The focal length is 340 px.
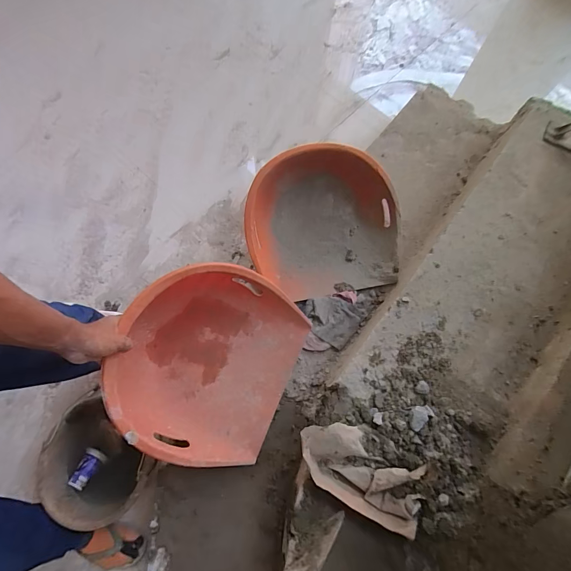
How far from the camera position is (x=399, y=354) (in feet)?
2.576

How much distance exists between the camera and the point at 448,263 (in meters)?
0.861

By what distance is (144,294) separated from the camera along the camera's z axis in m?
0.667

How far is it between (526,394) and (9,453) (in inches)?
53.69

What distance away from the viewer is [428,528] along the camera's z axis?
645mm

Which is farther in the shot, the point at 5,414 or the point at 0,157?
the point at 0,157

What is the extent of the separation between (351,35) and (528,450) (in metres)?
1.646

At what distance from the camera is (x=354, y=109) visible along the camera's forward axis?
1.388 meters

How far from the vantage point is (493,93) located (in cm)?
152.0

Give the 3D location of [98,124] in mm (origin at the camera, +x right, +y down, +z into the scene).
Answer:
(-772, -665, 1398)

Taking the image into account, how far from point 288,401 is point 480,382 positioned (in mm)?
465

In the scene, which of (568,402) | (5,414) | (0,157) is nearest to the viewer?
(568,402)

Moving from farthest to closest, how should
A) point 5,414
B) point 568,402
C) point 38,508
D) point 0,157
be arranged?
point 0,157, point 5,414, point 38,508, point 568,402

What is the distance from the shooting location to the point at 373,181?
0.980 metres

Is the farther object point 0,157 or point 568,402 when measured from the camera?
point 0,157

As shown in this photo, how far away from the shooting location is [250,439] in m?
0.813

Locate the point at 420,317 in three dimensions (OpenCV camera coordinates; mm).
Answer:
(325, 77, 814)

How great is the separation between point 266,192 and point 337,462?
70.8 cm

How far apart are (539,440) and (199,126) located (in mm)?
1500

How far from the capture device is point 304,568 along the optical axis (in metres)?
0.510

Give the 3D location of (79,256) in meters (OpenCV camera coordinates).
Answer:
(-0.725, -0.103, 1.193)

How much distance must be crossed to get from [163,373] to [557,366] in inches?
34.03

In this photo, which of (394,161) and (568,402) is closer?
(568,402)
